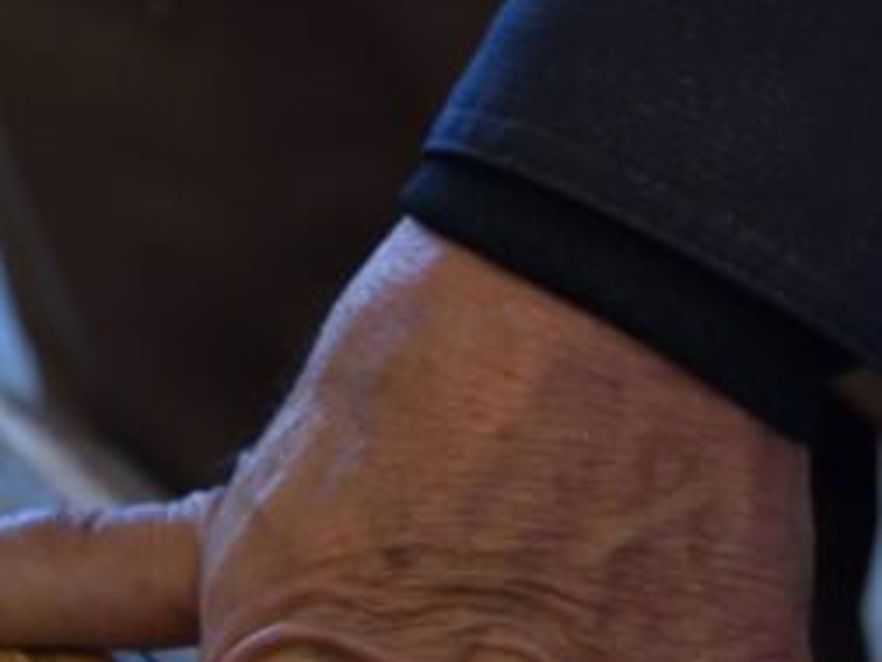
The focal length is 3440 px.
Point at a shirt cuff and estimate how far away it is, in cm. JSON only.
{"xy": [635, 288], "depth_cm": 54.7}
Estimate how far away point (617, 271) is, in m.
0.548
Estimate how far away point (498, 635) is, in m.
0.537
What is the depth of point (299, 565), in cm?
55.0
